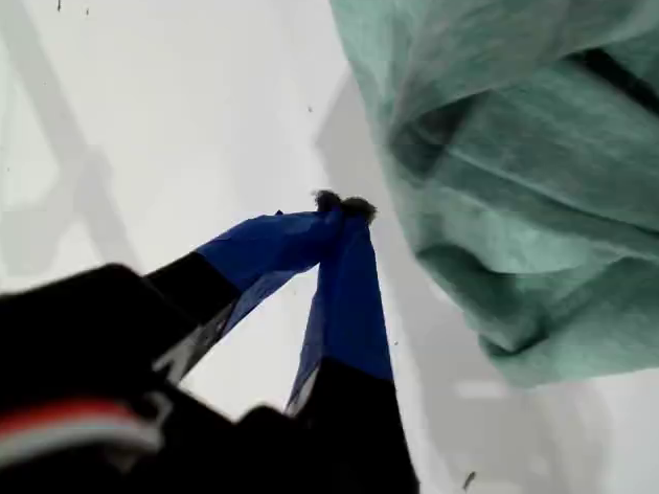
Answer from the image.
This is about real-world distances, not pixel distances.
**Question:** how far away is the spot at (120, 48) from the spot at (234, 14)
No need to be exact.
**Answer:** Around 6 centimeters

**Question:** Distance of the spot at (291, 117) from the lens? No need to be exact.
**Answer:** Around 21 centimeters

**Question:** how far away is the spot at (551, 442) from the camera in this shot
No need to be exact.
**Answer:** Around 22 centimeters

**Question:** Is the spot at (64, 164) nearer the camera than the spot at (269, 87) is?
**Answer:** No

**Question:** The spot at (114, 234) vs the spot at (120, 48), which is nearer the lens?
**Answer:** The spot at (120, 48)

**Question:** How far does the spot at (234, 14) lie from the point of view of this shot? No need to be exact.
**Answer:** Around 20 centimeters

